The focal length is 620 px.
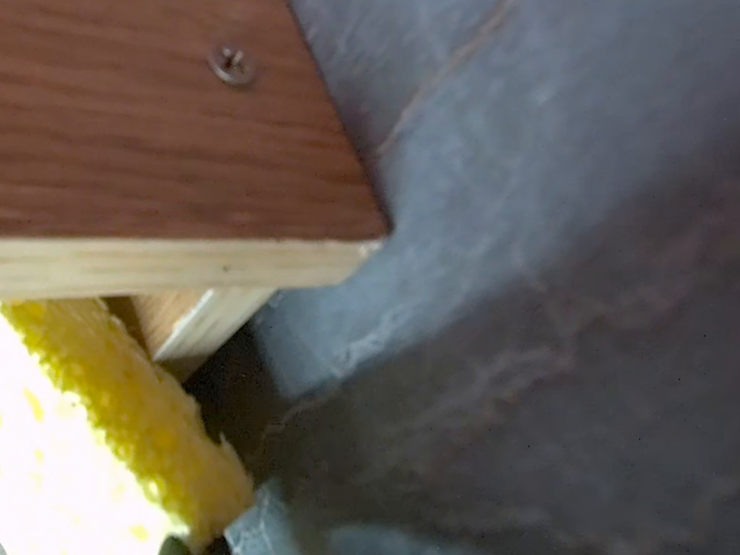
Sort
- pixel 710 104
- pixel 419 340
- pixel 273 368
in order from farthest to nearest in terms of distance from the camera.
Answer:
pixel 273 368 → pixel 419 340 → pixel 710 104

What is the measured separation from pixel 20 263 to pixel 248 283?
0.101 ft

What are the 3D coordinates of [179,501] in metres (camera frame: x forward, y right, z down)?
(0.086, -0.027, 0.030)

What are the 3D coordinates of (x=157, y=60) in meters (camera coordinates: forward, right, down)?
(0.074, -0.027, -0.026)

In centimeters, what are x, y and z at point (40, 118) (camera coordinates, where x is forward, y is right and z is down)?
(5.9, -3.5, -1.6)

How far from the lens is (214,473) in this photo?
92mm

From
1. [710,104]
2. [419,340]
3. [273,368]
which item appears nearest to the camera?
[710,104]

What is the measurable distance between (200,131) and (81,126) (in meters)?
0.015

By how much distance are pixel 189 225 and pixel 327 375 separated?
0.039 meters

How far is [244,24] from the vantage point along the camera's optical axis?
8.9 centimetres

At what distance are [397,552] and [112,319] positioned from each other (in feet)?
0.170

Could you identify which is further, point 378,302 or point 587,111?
point 378,302

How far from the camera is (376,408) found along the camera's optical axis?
90 millimetres

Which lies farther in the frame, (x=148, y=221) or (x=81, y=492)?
(x=81, y=492)

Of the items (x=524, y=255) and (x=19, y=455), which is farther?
(x=19, y=455)

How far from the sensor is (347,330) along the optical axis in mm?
93

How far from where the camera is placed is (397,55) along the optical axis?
84mm

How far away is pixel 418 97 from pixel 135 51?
0.037m

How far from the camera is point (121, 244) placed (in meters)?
0.059

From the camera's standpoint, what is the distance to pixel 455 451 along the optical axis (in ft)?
0.266

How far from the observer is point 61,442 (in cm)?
9.0

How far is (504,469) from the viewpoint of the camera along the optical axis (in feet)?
0.251
